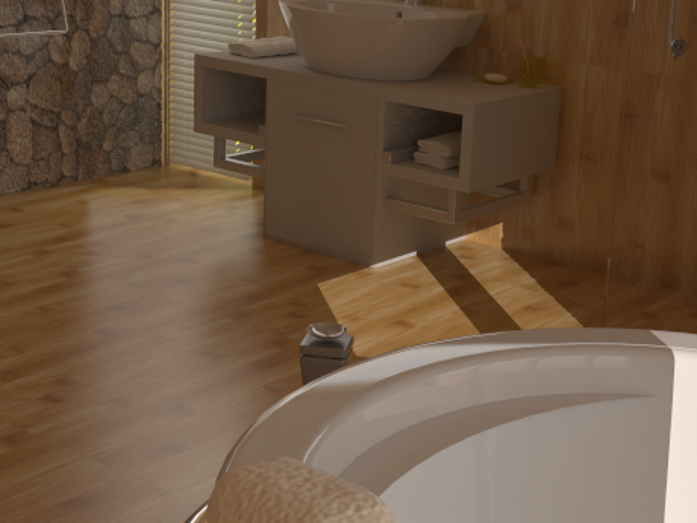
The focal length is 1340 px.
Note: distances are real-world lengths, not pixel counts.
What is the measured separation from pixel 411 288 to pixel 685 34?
3.98ft

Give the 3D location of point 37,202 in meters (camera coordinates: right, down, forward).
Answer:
(-1.09, -0.21, 4.84)

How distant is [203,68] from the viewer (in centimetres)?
455

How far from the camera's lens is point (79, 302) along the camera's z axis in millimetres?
3808

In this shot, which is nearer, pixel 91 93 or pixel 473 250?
pixel 473 250

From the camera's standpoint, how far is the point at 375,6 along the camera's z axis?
4471 mm

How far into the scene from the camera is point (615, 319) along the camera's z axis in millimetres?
3410

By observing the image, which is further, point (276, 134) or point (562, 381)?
point (276, 134)

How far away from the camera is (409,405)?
1.46 m

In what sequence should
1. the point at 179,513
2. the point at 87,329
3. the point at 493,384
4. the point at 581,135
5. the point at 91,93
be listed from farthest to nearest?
the point at 91,93 > the point at 581,135 > the point at 87,329 > the point at 179,513 > the point at 493,384

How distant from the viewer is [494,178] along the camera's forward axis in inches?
159

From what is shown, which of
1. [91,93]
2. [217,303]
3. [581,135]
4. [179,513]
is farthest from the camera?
[91,93]

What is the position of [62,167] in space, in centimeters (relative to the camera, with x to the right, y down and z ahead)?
(-105, -35, 505)

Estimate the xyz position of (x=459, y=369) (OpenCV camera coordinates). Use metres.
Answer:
(0.13, 0.12, 1.51)

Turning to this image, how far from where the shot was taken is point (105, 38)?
5074 mm

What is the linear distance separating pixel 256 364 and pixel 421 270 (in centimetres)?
98

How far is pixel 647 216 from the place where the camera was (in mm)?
3344

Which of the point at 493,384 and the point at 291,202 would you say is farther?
the point at 291,202

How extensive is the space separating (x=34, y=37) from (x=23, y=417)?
2.16 m

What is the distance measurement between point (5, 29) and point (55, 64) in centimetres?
25

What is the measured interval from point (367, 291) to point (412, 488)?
2.53 meters

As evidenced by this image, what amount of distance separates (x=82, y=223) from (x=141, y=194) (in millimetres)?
447

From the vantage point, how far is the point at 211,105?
4.61 metres
